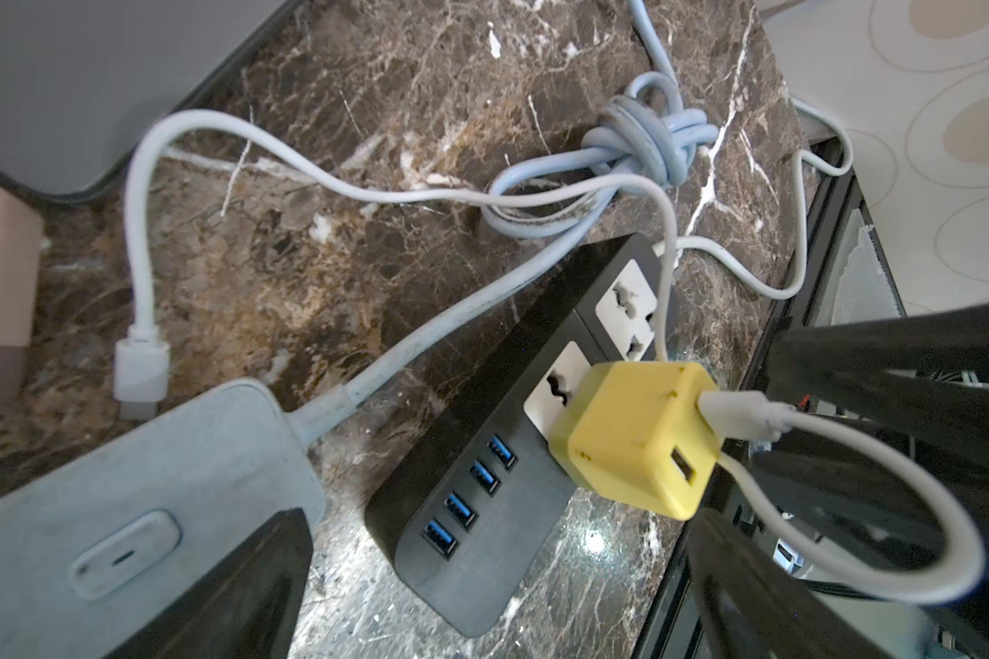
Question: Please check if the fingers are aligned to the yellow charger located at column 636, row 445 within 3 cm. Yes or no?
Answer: no

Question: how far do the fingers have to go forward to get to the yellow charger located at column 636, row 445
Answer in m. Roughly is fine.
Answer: approx. 0.02 m

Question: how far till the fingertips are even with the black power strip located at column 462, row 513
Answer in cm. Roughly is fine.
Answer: approx. 2 cm

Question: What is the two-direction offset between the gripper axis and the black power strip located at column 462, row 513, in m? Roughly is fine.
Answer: left 0.01 m; down 0.02 m

